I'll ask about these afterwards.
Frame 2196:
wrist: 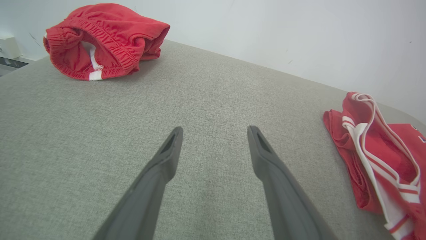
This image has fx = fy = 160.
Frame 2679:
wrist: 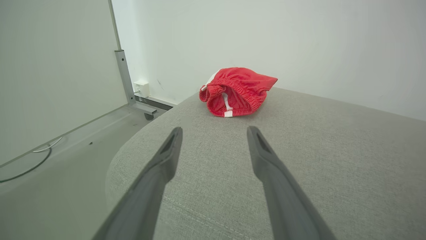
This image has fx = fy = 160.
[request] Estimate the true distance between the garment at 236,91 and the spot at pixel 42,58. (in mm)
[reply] 735
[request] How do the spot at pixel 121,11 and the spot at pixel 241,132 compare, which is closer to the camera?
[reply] spot at pixel 241,132
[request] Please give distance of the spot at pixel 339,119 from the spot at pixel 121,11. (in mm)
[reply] 1020
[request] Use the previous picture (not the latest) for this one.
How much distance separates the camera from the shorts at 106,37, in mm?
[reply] 197
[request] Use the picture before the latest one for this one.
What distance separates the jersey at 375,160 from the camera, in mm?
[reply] 183
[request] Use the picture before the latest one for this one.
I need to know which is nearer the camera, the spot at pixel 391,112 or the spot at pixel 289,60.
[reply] spot at pixel 391,112
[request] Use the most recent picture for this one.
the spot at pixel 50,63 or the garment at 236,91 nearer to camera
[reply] garment at 236,91
